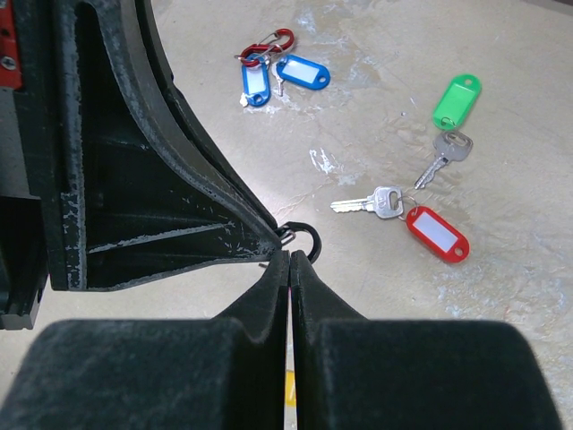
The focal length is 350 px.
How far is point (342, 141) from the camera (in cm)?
28.0
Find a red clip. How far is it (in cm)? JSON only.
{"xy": [261, 48], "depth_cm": 30.7}
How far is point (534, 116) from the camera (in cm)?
25.0
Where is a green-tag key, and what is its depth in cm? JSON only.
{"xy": [458, 98], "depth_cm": 26.2}
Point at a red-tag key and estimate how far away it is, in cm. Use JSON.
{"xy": [424, 223], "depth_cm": 24.8}
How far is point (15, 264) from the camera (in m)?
0.095
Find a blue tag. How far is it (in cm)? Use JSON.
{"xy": [295, 69], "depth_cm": 29.8}
